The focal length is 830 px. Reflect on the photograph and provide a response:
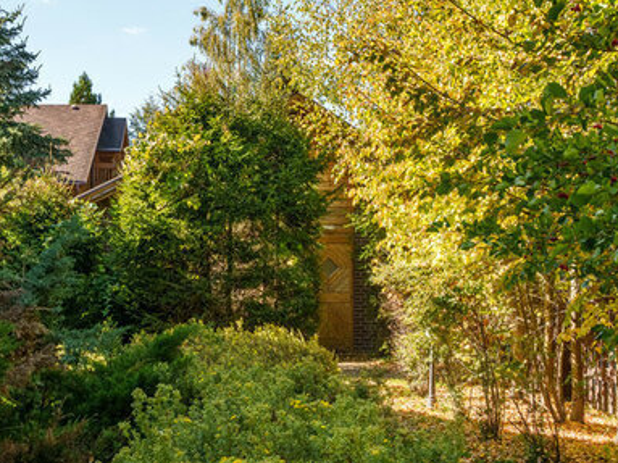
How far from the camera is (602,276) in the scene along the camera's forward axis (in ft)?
16.7

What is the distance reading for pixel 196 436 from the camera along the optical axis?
3921mm

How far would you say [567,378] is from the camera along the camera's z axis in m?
10.7

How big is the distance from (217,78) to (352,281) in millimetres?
6335

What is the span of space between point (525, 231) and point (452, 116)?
1552 millimetres

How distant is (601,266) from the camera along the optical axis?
4517 millimetres

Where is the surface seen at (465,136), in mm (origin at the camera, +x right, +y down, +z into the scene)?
(1062, -652, 5867)

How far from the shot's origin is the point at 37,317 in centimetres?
618

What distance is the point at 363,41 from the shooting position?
11768mm

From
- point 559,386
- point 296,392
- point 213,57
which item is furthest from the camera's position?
point 213,57

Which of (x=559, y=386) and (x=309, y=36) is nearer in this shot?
(x=559, y=386)

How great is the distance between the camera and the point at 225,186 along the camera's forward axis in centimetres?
1390

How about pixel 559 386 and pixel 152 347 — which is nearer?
pixel 152 347

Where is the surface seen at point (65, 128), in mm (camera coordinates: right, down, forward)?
(-9133, -3842, 30497)

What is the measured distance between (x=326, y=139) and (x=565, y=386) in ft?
16.6

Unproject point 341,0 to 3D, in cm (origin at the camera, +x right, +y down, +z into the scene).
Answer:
(48, -370, 1356)

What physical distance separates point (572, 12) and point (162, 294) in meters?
9.46

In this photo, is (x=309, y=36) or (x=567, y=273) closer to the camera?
(x=567, y=273)

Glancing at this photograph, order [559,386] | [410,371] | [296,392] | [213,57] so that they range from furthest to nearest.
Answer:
[213,57]
[410,371]
[559,386]
[296,392]

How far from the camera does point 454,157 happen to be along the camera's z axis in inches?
280

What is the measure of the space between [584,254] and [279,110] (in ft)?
37.8

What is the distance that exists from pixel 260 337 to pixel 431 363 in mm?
2946

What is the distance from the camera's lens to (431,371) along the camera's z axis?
38.7 feet
